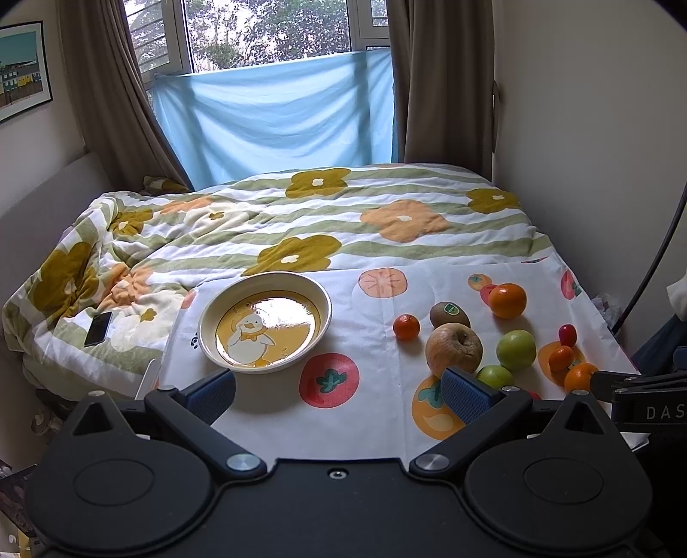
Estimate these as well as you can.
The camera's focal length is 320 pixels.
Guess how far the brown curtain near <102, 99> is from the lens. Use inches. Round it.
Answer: About 44 in.
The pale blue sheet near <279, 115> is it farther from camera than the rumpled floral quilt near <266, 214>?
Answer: Yes.
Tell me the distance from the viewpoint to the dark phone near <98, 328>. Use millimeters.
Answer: About 764 mm.
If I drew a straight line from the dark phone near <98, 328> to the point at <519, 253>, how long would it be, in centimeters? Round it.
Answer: About 129 cm.
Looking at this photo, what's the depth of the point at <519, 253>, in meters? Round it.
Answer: About 0.86 m.
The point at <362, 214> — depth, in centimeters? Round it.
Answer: About 109 cm.
